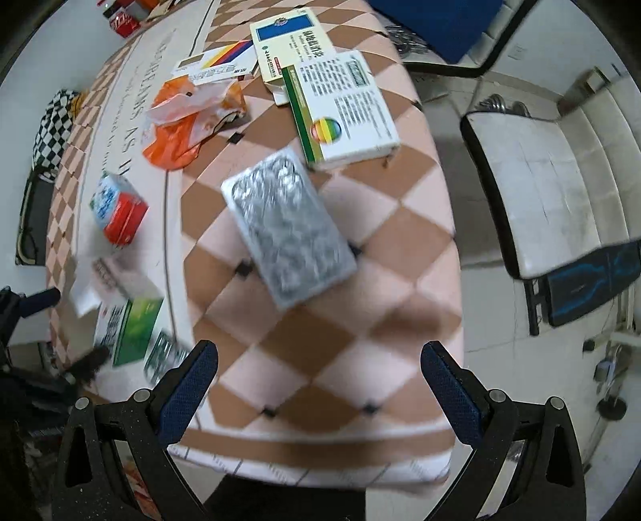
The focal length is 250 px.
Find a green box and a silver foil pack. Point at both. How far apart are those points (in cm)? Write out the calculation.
Green box: at (132, 333), depth ≈ 17.7 cm
Silver foil pack: at (287, 227), depth ≈ 18.2 cm
Difference in the image plane ≈ 17.3 cm
Depth difference = 18.2 − 17.7 = 0.5 cm
Straight-line distance = √(difference in the image plane² + depth difference²) = √(17.3² + 0.5²) = 17.3 cm
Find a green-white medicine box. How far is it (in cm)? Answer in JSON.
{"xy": [345, 116], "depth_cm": 15.2}
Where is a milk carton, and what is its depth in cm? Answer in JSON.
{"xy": [118, 213], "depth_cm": 18.7}
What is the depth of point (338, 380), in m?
0.175
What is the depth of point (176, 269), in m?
0.200
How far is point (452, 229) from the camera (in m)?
0.164
